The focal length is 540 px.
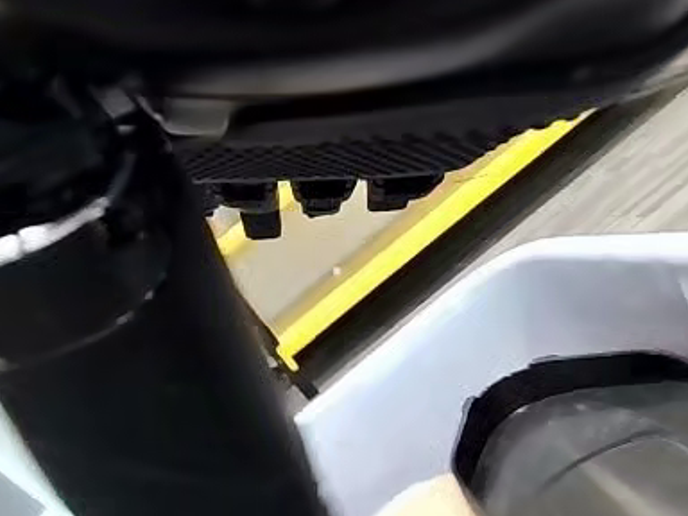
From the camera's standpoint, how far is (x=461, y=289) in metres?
0.338

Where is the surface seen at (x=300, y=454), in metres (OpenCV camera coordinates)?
(-0.006, 0.029, 0.078)

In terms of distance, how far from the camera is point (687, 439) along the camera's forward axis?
22.1 cm

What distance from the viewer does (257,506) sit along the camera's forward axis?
0.071 metres

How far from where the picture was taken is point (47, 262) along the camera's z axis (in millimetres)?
53

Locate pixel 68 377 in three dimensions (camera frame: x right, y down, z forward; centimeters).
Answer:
(-3.2, 1.4, 5.7)

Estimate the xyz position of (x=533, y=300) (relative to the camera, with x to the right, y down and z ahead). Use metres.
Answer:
(0.104, 0.025, 0.321)

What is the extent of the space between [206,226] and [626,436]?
0.772 ft

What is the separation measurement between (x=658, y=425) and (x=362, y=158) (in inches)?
8.67

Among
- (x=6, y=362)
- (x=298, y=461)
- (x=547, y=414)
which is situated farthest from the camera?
(x=547, y=414)

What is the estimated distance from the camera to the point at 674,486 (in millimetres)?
204

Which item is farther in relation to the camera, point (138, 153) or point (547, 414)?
point (547, 414)

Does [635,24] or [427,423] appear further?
[427,423]

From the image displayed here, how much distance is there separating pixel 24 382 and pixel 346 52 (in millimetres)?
51

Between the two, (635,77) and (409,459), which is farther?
(409,459)

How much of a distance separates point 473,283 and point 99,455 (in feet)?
0.963

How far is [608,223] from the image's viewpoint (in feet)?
4.617

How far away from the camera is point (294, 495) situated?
0.247 ft

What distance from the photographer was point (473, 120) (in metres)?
0.069

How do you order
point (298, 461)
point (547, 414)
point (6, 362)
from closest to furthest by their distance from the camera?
point (6, 362) → point (298, 461) → point (547, 414)

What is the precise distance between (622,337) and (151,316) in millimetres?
269

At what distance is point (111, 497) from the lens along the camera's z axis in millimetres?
63
